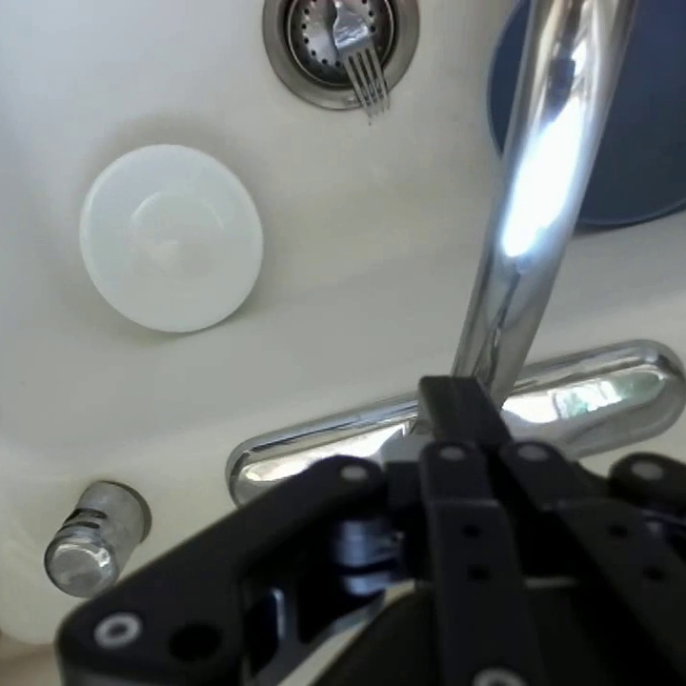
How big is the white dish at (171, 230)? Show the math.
Physical size ≈ 13.7 cm
Opposite edges: (171, 145), (171, 332)
Size in pixels = 332 - 145 = 187 px
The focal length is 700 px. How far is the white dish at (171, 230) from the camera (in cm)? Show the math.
Distance = focal length * physical size / size in pixels = 700 * 13.7 / 187 = 51.3 cm
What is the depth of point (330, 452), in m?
0.387
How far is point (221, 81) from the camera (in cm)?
51.9
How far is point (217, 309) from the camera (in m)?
0.525
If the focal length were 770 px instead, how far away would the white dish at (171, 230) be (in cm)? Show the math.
Distance = focal length * physical size / size in pixels = 770 * 13.7 / 187 = 56.4 cm
